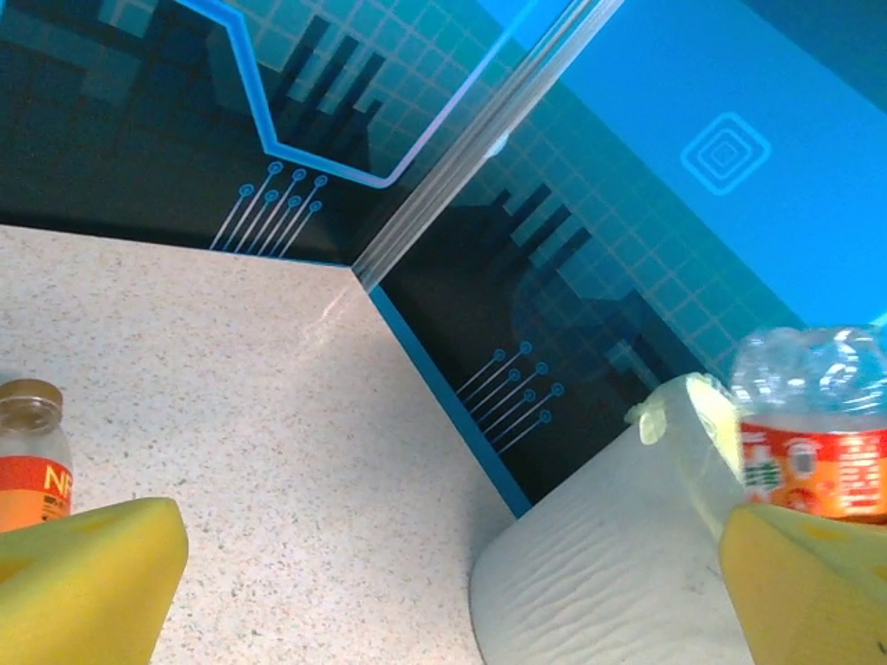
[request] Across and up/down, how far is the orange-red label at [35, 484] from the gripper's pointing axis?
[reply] Left by 23.8 cm, down by 14.4 cm.
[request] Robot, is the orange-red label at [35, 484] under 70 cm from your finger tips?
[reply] Yes.
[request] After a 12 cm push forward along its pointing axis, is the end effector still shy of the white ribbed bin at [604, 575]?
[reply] Yes.
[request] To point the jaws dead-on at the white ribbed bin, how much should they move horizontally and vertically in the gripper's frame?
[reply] Right by 12.7 cm, down by 30.6 cm.
